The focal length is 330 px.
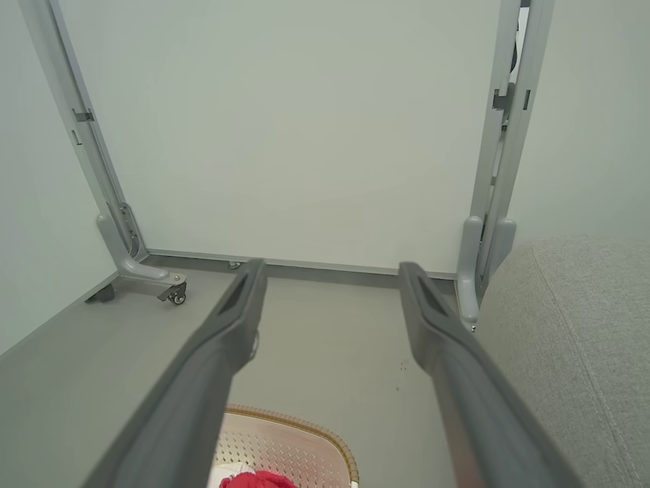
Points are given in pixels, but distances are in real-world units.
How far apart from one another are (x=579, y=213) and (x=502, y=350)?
0.470 m

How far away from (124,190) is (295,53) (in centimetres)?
64.8

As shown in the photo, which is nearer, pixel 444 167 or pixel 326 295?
pixel 444 167

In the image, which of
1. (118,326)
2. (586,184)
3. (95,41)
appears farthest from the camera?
(118,326)

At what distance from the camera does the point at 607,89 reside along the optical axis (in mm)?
584

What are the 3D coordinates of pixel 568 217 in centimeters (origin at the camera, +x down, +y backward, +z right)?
(-5.7, -70.6, 51.8)

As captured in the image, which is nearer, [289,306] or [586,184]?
[586,184]

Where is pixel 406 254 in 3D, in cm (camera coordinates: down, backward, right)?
(2.7, -84.6, 20.7)

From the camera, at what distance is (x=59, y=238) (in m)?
0.772

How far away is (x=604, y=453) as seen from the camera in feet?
0.764

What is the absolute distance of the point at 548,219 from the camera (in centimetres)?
71.8

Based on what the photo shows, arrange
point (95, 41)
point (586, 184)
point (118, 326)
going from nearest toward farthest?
point (586, 184)
point (95, 41)
point (118, 326)

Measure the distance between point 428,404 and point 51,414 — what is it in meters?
0.761

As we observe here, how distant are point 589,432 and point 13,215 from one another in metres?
0.987

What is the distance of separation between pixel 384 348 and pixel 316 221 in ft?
1.153

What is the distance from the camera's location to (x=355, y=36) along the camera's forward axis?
64.2 centimetres

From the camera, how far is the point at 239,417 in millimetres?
470

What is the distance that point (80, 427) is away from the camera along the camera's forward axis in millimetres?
629

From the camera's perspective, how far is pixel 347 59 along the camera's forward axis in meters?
0.666

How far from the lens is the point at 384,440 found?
0.569 meters

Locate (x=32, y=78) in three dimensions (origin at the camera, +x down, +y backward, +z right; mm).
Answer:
(-354, -675, -627)

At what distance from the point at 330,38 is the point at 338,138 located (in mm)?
196
